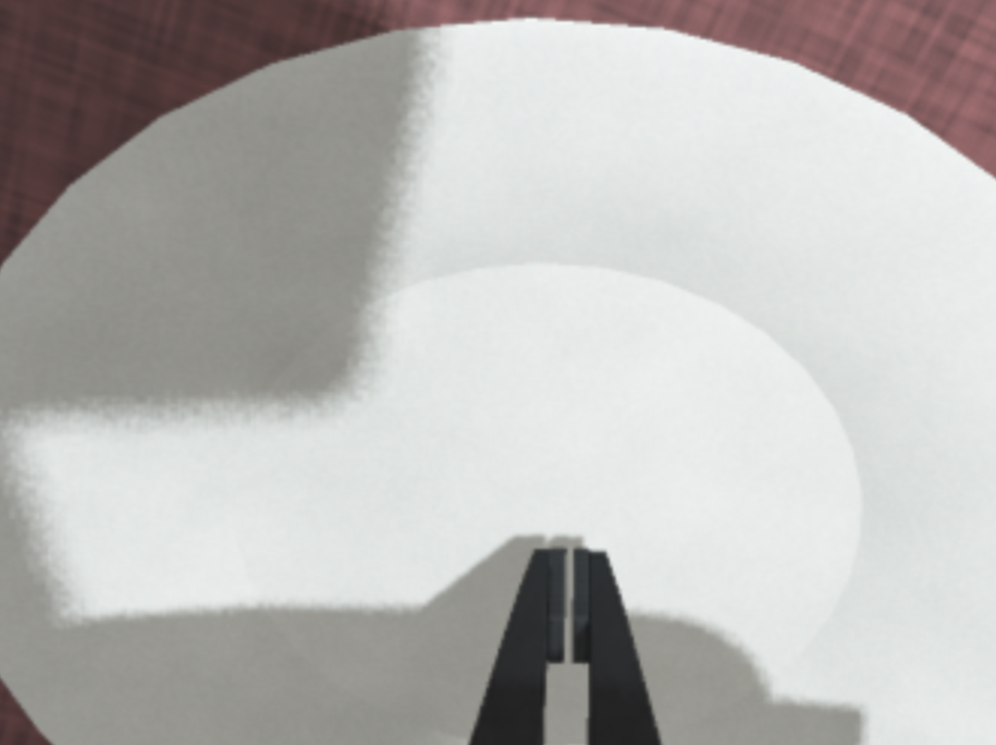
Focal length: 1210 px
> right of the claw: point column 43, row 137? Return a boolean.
False
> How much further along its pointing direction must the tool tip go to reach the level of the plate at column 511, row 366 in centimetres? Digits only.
0.8
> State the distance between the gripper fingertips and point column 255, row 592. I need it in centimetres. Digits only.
5.2
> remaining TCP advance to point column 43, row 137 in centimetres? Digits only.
1.1
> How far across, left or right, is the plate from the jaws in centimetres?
0.8 to the left
